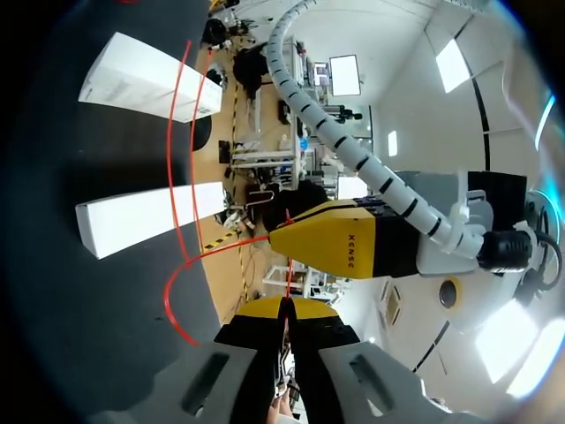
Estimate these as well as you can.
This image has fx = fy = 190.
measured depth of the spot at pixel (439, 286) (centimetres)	167.9
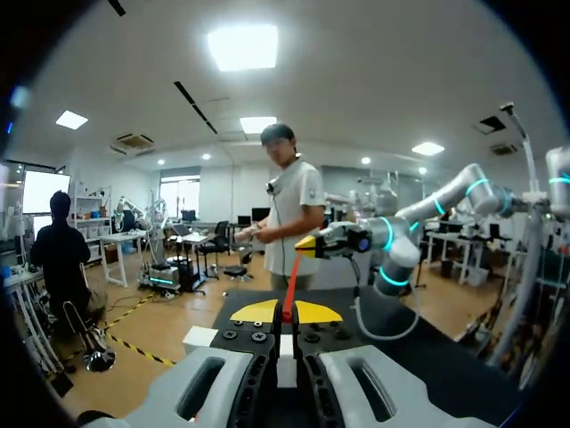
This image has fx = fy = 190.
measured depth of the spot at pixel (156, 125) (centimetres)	227.4
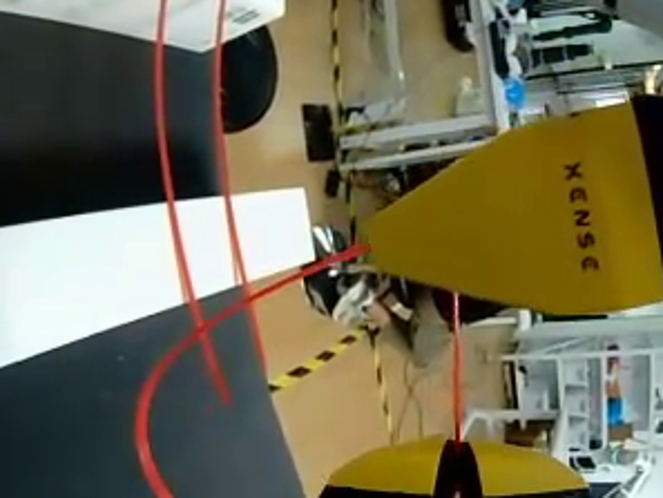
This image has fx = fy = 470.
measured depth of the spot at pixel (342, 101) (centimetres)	209.3
